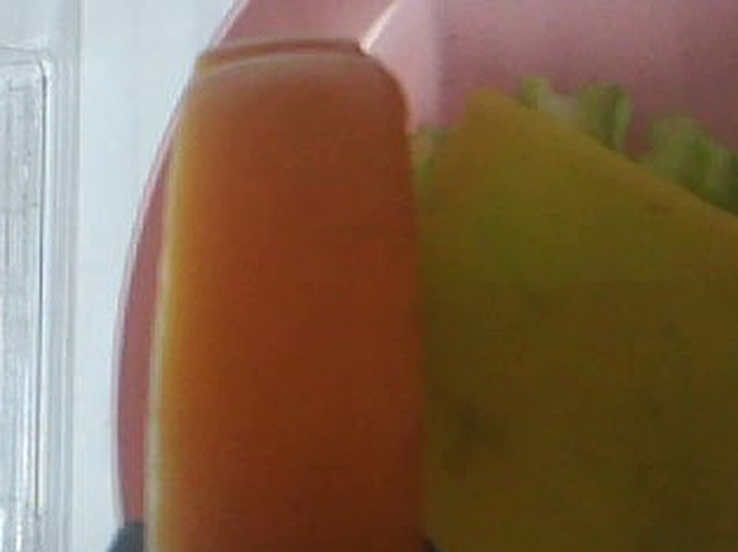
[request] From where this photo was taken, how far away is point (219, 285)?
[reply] 8.4 cm
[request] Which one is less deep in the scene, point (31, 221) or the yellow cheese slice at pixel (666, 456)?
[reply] The yellow cheese slice at pixel (666, 456)
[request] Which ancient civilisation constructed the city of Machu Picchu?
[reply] The Inca civilisation
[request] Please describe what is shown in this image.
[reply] A close view shows a smooth orange-brown piece with rounded corners beside a flat yellow piece and some ruffled green material, with a pink dish behind them.
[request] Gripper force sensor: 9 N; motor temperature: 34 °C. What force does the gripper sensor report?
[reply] 9 N
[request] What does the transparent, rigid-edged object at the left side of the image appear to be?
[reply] A clear plastic container
